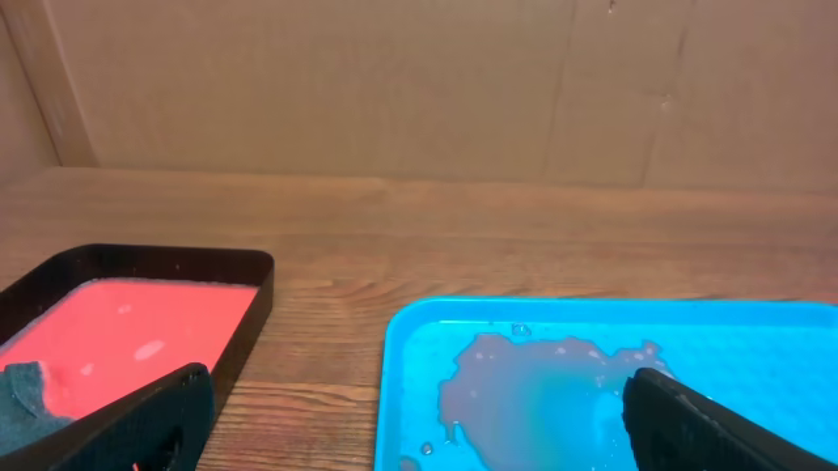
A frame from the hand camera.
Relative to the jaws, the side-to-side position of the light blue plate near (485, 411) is 43 mm right.
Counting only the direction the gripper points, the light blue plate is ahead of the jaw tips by 130 mm.
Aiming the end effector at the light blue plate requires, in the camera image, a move down.
